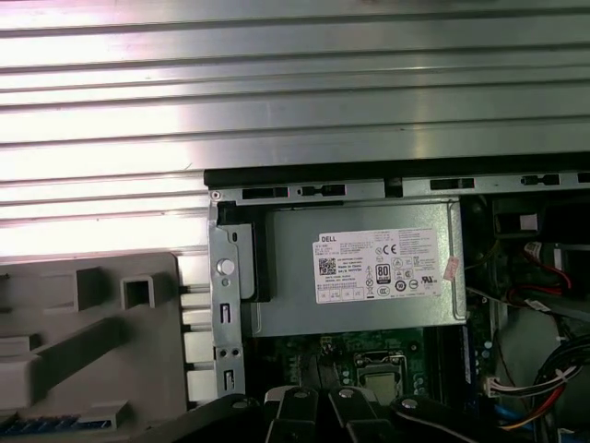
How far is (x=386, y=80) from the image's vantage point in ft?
1.278

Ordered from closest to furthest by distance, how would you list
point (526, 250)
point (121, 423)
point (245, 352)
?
point (245, 352), point (526, 250), point (121, 423)

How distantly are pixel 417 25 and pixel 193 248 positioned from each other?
1.115ft

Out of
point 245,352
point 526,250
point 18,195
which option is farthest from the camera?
point 18,195

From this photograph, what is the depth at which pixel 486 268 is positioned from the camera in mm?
376

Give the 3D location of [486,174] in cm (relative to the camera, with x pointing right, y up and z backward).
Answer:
(11.5, 3.0, -21.8)

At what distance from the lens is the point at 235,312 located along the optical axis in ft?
0.683

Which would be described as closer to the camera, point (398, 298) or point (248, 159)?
point (398, 298)

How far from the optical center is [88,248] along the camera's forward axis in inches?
14.84

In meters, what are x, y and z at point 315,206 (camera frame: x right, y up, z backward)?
(0.012, 0.012, -0.222)

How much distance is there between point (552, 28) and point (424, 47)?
0.475ft

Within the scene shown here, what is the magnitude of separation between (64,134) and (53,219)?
90 mm

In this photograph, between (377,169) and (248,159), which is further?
(248,159)

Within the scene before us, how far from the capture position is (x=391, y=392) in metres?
0.356

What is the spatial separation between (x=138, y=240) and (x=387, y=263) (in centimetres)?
26.8

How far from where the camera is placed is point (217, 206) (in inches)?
8.39

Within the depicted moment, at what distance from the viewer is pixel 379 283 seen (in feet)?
0.735

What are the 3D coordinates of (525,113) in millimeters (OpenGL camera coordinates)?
(251, 122, -392)

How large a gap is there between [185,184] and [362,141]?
7.55 inches

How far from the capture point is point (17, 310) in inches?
14.42

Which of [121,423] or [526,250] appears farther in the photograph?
[121,423]

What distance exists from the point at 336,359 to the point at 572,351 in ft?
0.683

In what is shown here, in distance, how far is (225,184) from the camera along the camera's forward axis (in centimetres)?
21.2
